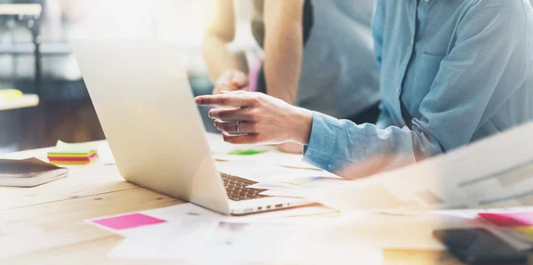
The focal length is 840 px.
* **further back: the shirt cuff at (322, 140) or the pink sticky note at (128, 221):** The shirt cuff.
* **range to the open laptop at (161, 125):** 3.7 ft.
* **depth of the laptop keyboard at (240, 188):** 4.0 ft.
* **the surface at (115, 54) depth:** 3.8 ft.
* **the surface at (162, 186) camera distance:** 4.0 ft.
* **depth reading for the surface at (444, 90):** 4.3 ft.
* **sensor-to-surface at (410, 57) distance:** 4.9 ft.
